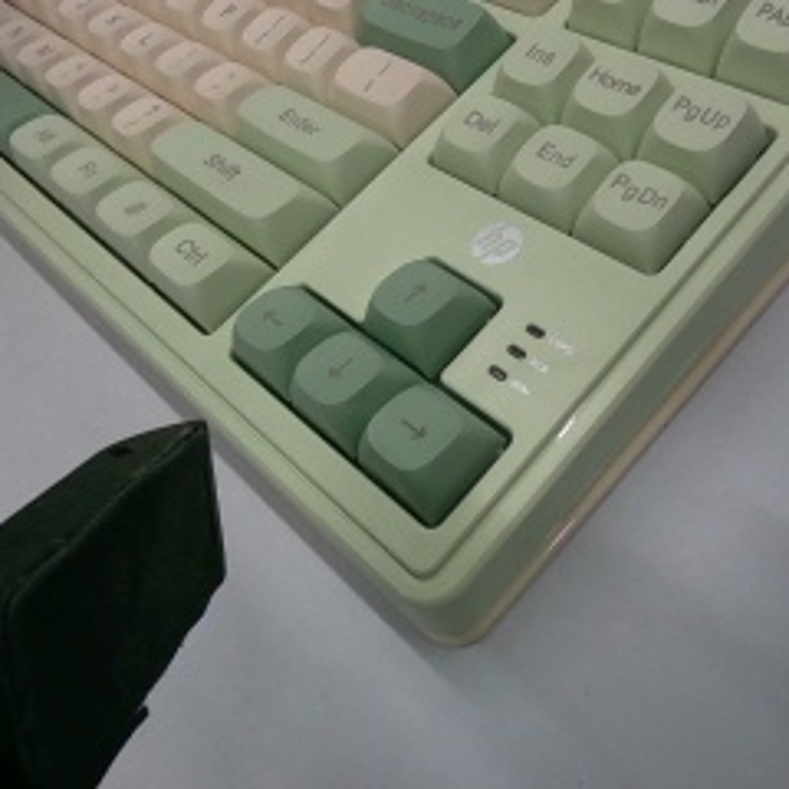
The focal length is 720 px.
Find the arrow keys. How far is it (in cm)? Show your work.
Location: (363, 373)
Endpoints: (316, 422), (378, 349)
Size in the image = √((378 - 316)² + (422 - 349)²) = 96 px
Real size ≈ 1.6 cm
Depth = focal length · real size / size in the image = 720 · 1.6 / 96 = 12.0 cm
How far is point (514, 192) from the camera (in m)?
0.137
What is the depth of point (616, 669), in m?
0.116
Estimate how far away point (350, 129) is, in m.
0.152
